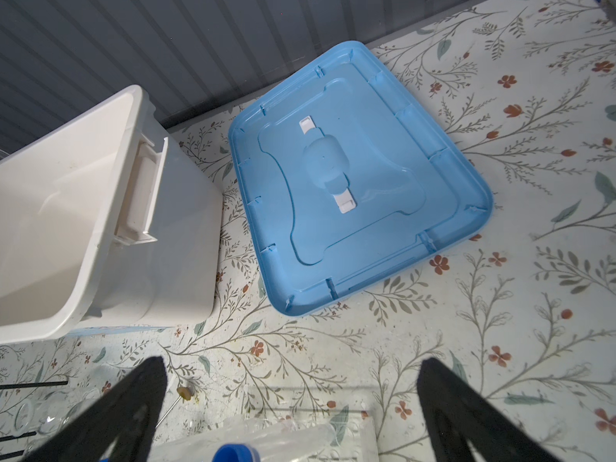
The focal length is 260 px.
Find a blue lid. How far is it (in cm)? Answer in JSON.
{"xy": [364, 191], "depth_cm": 30.5}
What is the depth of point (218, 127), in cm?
48.2
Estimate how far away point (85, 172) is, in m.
0.374
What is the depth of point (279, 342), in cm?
28.6
